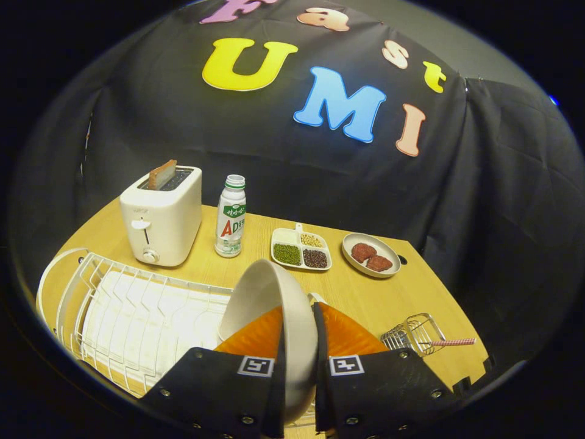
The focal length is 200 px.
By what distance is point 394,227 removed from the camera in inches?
37.67

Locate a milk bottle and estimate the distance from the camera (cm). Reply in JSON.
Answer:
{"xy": [231, 217], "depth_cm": 34.7}

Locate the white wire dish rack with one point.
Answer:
(130, 316)

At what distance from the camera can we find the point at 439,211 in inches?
34.08

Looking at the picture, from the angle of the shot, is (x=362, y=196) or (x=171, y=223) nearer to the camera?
(x=171, y=223)

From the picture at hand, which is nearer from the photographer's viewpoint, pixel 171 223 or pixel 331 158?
pixel 171 223

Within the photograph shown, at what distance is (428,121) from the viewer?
0.714 meters

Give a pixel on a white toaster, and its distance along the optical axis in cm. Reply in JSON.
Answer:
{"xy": [161, 220], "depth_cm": 27.1}

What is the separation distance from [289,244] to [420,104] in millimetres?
971

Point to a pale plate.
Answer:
(270, 299)

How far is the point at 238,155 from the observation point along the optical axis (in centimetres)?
64.7

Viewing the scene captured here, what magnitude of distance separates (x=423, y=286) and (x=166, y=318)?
1.946 feet

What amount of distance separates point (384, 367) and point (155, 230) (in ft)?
1.143

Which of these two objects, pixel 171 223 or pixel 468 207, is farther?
pixel 468 207

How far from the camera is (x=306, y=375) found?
0.063m

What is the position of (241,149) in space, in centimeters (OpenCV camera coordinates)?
(-17.9, -27.8, 64.0)

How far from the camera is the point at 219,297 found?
0.291 metres

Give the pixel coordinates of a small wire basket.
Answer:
(413, 333)

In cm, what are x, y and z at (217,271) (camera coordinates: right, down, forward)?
(-15.0, 11.6, 36.3)

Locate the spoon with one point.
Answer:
(452,342)

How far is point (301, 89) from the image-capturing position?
1.882ft

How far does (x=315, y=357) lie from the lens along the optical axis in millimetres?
72

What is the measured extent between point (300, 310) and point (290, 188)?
0.675 meters
